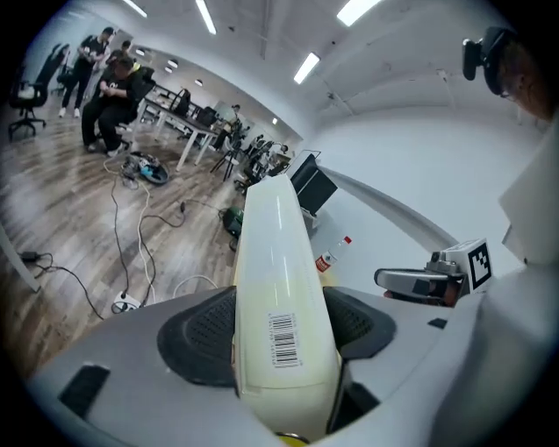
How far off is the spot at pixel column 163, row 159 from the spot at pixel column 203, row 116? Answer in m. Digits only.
1.76
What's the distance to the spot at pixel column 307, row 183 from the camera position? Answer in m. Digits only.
1.46
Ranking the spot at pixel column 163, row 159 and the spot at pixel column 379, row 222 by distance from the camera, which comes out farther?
spot at pixel column 163, row 159
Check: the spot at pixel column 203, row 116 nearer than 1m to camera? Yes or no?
no
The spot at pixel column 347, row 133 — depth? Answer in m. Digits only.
2.21
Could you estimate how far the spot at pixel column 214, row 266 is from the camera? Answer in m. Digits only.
1.08
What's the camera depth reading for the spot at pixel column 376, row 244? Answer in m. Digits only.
1.09
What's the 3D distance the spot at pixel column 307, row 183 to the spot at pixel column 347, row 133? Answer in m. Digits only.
1.89
